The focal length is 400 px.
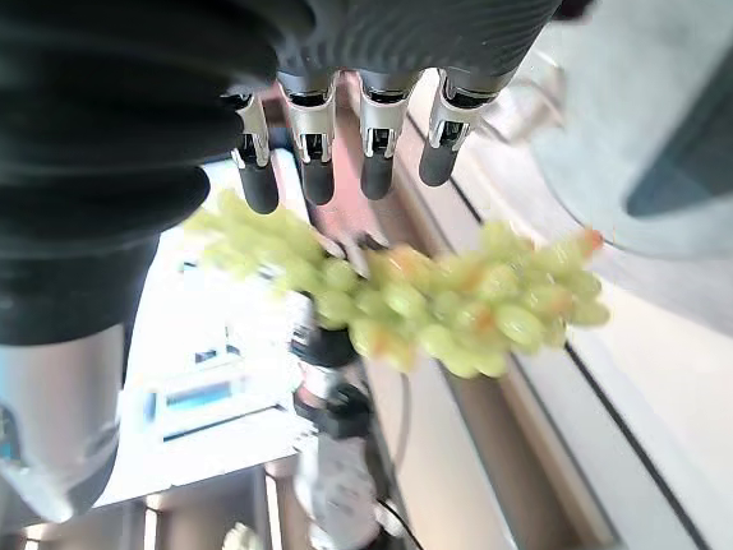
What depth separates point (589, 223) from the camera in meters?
0.807

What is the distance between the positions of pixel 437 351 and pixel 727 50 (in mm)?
549

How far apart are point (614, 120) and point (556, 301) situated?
1.945ft

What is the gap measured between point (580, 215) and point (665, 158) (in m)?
0.215

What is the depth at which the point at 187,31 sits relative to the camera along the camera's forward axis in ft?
0.135

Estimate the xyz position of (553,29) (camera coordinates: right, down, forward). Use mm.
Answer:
(331, -434, 756)

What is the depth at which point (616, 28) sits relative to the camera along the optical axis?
0.638 meters

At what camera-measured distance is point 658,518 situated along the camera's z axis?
3.835 feet

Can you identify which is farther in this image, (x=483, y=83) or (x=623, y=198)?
(x=623, y=198)

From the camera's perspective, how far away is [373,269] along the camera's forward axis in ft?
0.859

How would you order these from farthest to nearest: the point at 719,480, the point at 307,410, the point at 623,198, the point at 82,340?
1. the point at 719,480
2. the point at 623,198
3. the point at 307,410
4. the point at 82,340

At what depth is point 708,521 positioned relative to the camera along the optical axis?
1148mm

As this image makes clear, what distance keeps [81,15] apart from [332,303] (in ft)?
0.750

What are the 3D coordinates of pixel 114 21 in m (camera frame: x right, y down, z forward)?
(-0.022, -0.022, 0.035)

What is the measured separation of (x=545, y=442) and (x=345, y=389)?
4.133 ft

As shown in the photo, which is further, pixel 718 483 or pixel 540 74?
pixel 718 483

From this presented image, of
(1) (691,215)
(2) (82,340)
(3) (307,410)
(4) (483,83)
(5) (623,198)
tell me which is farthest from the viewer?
(5) (623,198)

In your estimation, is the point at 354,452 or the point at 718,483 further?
the point at 718,483

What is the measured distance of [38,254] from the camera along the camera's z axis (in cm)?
4.8

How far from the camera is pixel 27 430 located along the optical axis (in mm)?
83

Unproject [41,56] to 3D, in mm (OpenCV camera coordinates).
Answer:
(-28, -19, 35)

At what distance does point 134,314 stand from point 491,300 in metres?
0.204

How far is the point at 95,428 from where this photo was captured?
92mm
